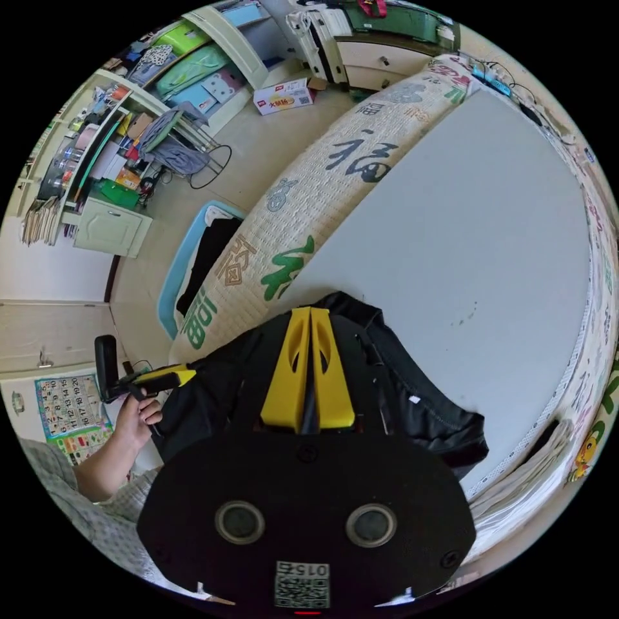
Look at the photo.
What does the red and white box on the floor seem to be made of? Cardboard
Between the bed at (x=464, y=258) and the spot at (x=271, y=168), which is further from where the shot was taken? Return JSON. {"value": "spot at (x=271, y=168)"}
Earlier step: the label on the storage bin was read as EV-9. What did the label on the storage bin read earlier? The label on the storage bin read EV-9.
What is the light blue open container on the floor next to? The patterned side of the bed
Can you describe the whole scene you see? A gripper with yellow fingers is held over a bed with a plain pale top and patterned sides, with black fabric lying beneath it. Beyond the bed is a room with cluttered shelves, cabinets and a tiled-looking pale floor. A person's hand is visible on the left, holding a black and yellow device.
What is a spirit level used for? A spirit level is used to check whether a surface is perfectly horizontal or vertical.
